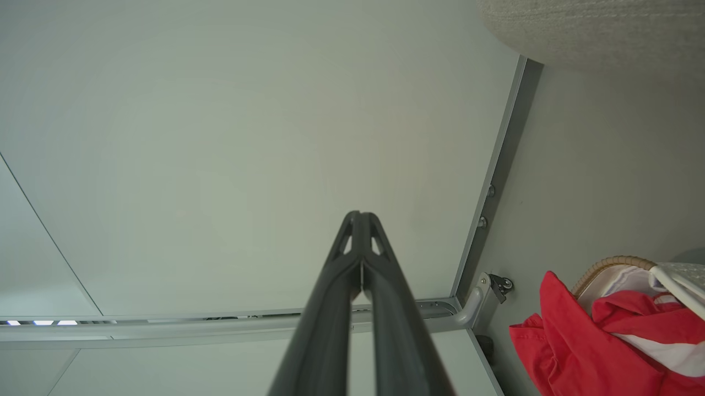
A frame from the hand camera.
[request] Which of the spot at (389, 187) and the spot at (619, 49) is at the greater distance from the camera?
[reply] spot at (389, 187)
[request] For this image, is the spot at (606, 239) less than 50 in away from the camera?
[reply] Yes.
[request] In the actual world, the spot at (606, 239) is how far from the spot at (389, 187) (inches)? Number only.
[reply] 17.5
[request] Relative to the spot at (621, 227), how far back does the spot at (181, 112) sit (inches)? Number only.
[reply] 4.3
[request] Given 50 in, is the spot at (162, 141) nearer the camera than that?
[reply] Yes.
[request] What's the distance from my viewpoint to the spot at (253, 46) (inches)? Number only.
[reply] 20.6
